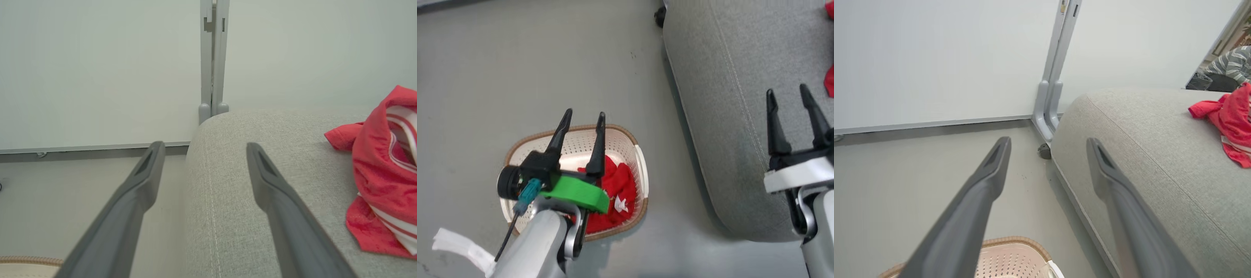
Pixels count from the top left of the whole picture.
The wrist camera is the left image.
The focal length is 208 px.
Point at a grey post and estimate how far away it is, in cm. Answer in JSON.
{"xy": [213, 42], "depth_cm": 61.8}
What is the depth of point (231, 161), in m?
0.304
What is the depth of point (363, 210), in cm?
20.5
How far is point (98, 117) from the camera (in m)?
0.717
